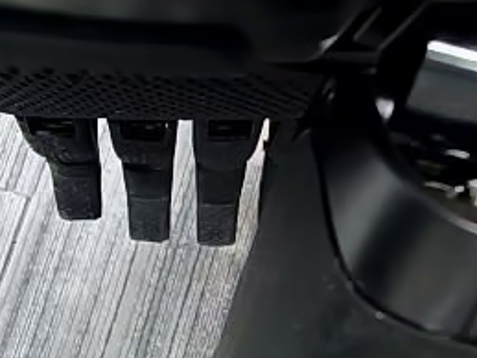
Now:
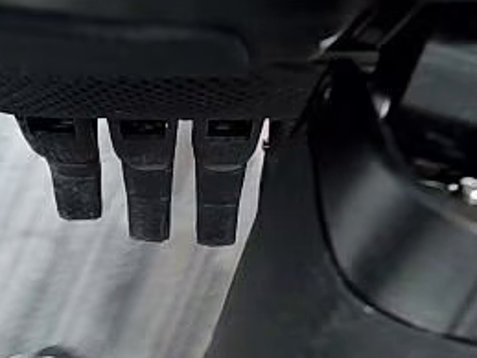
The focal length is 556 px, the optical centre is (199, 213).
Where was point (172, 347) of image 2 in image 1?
out of view
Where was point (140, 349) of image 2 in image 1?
out of view
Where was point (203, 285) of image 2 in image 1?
out of view
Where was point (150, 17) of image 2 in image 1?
on the gripper
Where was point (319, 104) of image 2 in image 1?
on the gripper
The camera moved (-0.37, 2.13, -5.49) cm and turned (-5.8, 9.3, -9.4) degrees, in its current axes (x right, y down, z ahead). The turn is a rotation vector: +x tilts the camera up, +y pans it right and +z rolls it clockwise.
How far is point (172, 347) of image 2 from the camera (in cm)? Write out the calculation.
Same point in image 1: out of view, so can't triangulate
Depth by eye ≈ 59.1 cm
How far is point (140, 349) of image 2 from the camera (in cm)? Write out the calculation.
Same point in image 1: out of view, so can't triangulate
Depth by eye ≈ 58.6 cm
